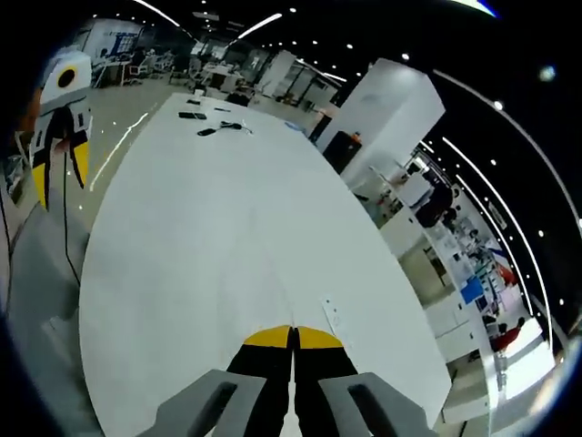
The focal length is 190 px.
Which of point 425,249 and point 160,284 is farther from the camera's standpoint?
point 425,249

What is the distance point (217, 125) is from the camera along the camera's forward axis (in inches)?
34.11

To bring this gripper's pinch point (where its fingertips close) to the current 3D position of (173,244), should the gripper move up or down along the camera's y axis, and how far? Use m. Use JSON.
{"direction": "up", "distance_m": 0.034}

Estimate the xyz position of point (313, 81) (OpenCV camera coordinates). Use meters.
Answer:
(0.764, -5.429, 5.171)

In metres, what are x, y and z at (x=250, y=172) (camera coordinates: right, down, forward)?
(-0.160, -0.242, 0.709)

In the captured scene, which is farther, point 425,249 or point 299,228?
point 425,249

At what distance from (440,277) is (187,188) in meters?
5.240

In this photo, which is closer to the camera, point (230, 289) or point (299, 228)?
point (230, 289)

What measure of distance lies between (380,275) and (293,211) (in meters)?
0.438

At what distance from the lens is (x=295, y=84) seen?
5171 millimetres

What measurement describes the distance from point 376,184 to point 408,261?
1613 mm

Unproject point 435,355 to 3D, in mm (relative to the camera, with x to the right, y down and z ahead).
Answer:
(660, 556, 563)

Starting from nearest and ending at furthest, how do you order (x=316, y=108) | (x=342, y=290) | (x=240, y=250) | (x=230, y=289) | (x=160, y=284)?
(x=160, y=284)
(x=230, y=289)
(x=240, y=250)
(x=342, y=290)
(x=316, y=108)

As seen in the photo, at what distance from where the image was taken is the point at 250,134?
0.978 meters

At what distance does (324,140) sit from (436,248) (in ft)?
8.142

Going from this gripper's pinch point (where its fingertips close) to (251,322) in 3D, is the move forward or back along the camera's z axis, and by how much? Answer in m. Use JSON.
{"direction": "forward", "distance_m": 0.230}

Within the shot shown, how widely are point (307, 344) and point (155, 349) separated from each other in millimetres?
314

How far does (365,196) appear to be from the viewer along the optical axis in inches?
121.95

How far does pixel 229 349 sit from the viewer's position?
300 mm

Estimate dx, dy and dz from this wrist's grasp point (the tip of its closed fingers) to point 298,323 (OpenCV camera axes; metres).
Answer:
(0.005, 0.150, 0.282)

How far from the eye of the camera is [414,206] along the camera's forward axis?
81.51 inches

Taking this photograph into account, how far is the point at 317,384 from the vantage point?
0.176 feet

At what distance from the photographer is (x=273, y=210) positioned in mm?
628

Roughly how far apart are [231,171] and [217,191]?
0.143 metres

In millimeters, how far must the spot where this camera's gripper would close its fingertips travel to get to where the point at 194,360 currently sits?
274

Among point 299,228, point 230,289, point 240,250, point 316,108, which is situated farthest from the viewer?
point 316,108

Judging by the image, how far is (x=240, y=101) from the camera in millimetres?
3670
